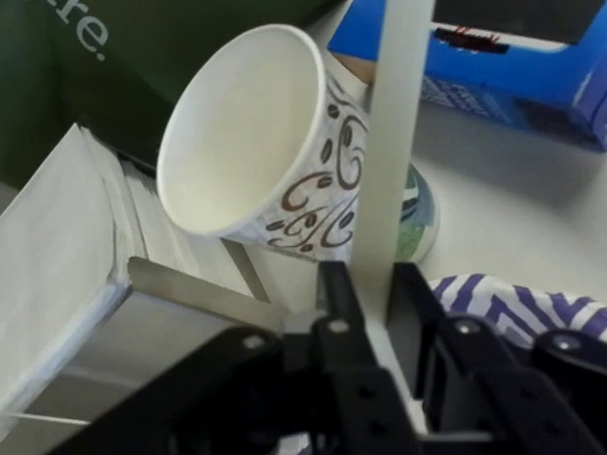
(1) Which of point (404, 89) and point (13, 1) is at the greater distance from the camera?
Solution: I think point (13, 1).
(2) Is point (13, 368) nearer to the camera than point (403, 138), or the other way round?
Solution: Point (403, 138) sits closer.
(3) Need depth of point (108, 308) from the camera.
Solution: The depth is 0.238 m.
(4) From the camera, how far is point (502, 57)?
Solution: Roughly 0.248 m from the viewpoint.
